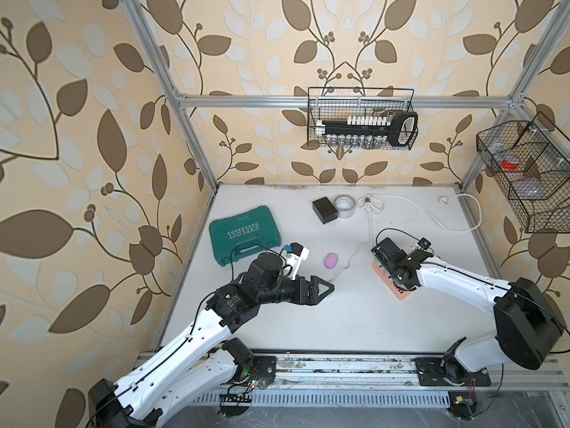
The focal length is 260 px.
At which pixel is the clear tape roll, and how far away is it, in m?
(345, 205), 1.148 m
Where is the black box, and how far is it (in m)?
(327, 212), 1.079 m
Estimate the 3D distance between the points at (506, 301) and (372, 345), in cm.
46.1
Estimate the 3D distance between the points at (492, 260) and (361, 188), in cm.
60.8
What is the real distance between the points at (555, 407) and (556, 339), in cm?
45.5
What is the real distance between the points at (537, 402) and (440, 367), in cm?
25.4
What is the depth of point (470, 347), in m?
0.594
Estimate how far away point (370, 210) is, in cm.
109.9
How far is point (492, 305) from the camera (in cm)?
45.9
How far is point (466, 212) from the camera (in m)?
1.143
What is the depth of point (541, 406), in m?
0.700
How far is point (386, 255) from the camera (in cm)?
70.0
